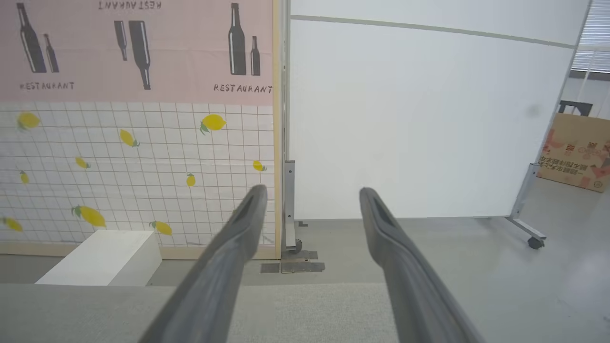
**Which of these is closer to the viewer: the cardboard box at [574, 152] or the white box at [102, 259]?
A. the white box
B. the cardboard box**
A.

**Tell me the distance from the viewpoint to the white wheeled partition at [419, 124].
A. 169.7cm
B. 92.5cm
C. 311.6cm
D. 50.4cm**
B.

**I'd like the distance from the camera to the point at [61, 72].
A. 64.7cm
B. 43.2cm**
A.

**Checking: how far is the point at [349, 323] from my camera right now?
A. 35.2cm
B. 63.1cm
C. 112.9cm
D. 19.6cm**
A.

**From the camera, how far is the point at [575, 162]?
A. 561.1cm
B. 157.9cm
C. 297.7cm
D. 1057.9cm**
B.

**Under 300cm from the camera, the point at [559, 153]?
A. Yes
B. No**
A.

